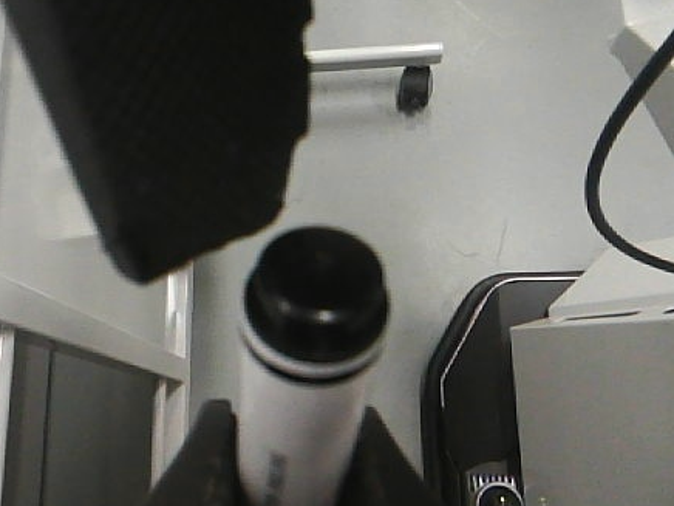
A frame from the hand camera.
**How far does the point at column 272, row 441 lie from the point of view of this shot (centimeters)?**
8.8 centimeters.

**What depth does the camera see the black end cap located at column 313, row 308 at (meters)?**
0.074 meters.

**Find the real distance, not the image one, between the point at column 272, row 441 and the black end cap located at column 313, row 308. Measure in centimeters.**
2.2 centimeters.

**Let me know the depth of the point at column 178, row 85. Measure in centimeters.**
6.1 centimeters.

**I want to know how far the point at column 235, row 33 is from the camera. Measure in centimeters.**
6.3 centimeters.

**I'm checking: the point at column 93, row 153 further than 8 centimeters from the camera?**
No.

